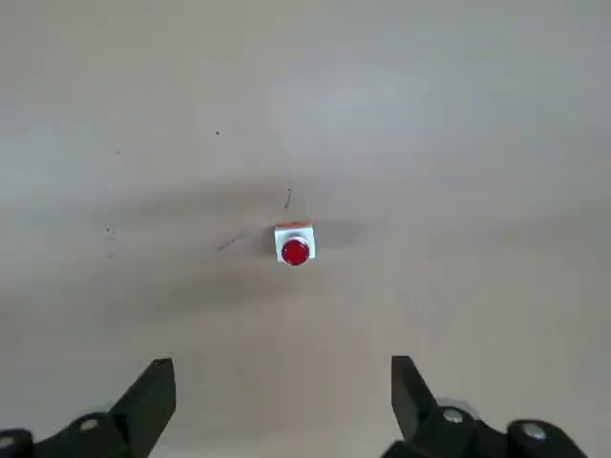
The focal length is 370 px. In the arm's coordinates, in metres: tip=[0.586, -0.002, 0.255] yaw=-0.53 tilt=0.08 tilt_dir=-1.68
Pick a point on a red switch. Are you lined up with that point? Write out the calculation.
Red switch: pixel (295, 250)
Where the gripper would land: (291, 256)
Gap right in the image ≈ 0.003 m
Gap up in the image ≈ 0.004 m
Image right, in the arm's axes = (cos(yaw), sin(yaw)) = (cos(-0.53), sin(-0.53)) = (0.863, -0.506)
Image up, in the arm's axes = (-sin(yaw), cos(yaw)) = (0.506, 0.863)
Move = gap right · image right + gap up · image up = 0.003 · (0.863, -0.506) + 0.004 · (0.506, 0.863) = (0.005, 0.002) m
Target = tip + move = (0.586, -0.002) + (0.005, 0.002) = (0.591, 0.000) m
Distance to move = √(0.005² + 0.002²) = 0.005 m
Lined up (within 0.02 m)? 0.005 < 0.02, so yes
